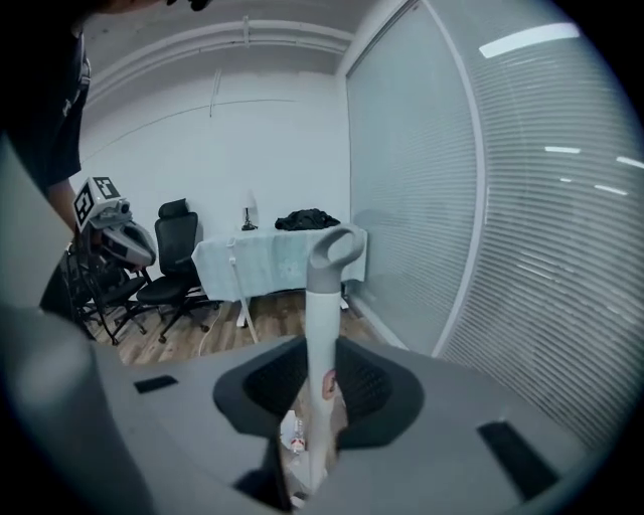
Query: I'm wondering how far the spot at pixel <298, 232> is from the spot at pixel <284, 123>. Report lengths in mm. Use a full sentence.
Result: The segment joining the spot at pixel <284, 123> and the spot at pixel <298, 232> has a length of 1211 millimeters.
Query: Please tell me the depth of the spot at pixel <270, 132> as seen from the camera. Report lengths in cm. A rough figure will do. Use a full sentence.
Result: The depth of the spot at pixel <270, 132> is 119 centimeters.
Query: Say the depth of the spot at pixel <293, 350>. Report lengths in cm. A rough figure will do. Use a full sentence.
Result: The camera sees the spot at pixel <293, 350> at a depth of 9 centimeters.
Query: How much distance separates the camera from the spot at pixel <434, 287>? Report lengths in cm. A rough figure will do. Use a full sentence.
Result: The spot at pixel <434, 287> has a depth from the camera of 65 centimeters.
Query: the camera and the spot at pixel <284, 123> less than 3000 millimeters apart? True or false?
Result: true
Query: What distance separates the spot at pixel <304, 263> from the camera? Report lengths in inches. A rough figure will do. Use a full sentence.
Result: Relative to the camera, the spot at pixel <304, 263> sits at a depth of 42 inches.
